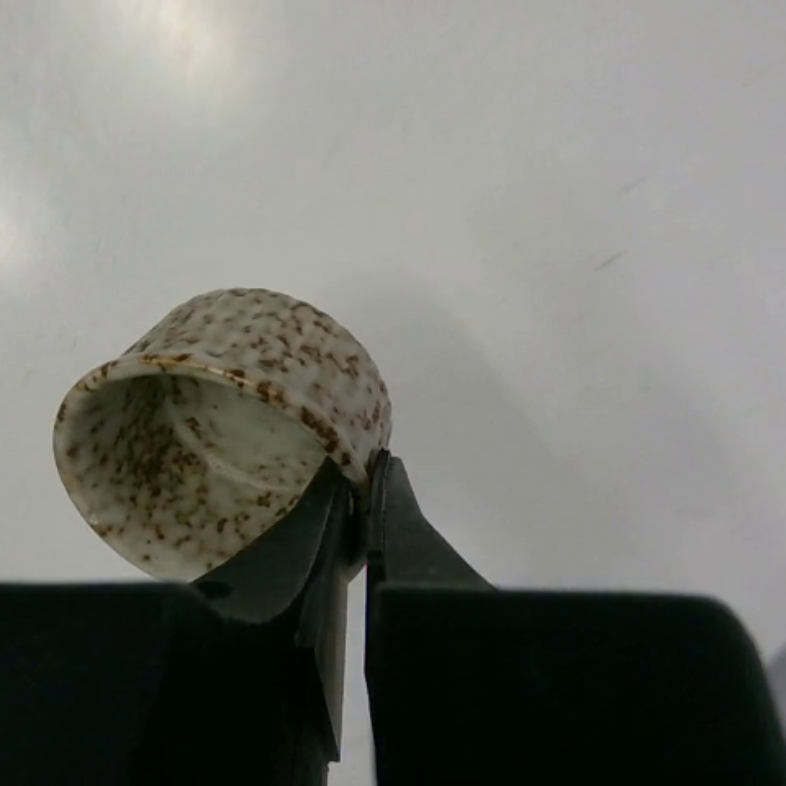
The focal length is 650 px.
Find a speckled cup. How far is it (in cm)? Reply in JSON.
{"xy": [190, 441], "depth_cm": 16.8}
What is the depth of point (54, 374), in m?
0.26
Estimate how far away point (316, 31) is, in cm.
25.0
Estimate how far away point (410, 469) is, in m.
0.30
